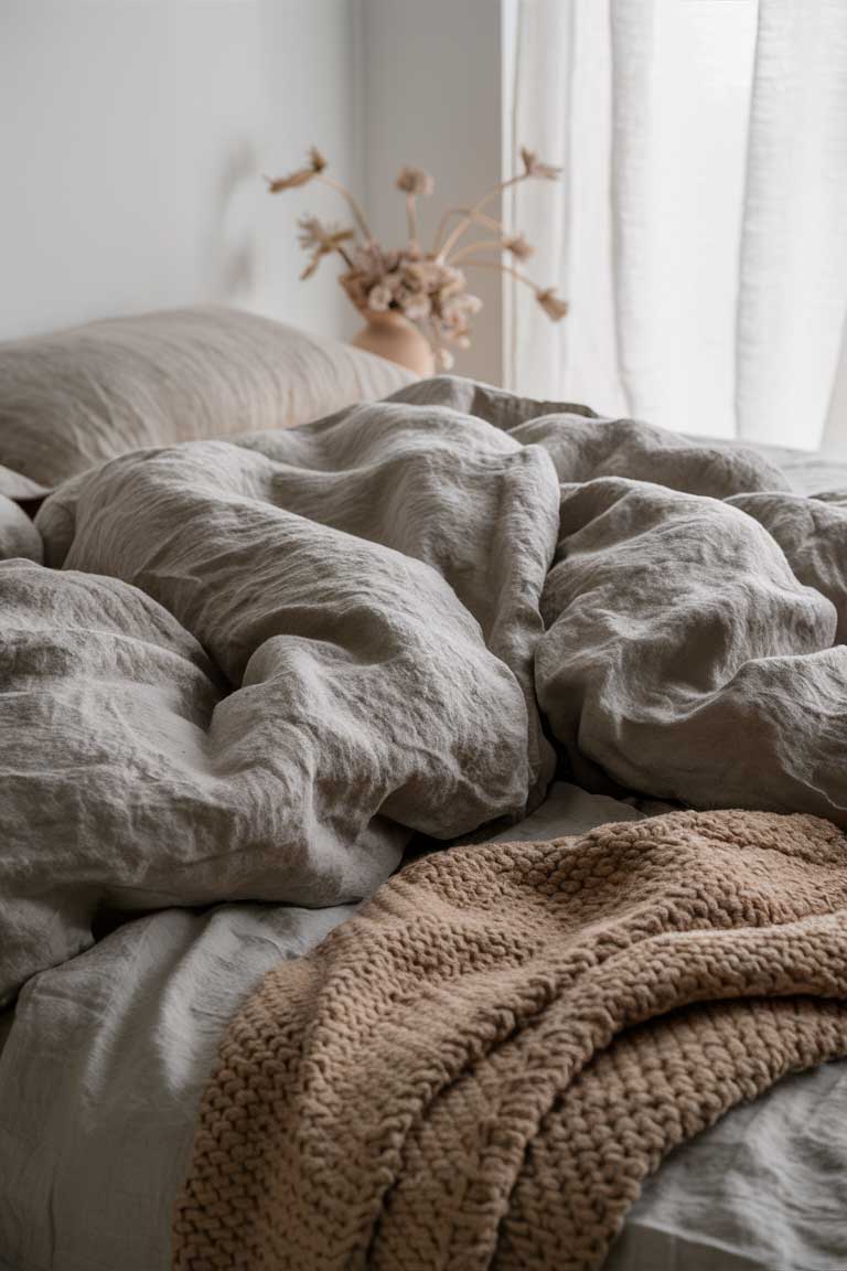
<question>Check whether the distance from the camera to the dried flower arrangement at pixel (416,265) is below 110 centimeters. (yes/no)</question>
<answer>No</answer>
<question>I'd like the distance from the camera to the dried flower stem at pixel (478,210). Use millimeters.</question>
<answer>2823 millimeters</answer>
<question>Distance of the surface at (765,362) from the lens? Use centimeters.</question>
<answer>271.0 centimeters</answer>
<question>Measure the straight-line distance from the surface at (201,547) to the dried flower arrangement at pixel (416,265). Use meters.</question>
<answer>1.124 meters</answer>
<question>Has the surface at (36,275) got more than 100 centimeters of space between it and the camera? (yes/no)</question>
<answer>Yes</answer>
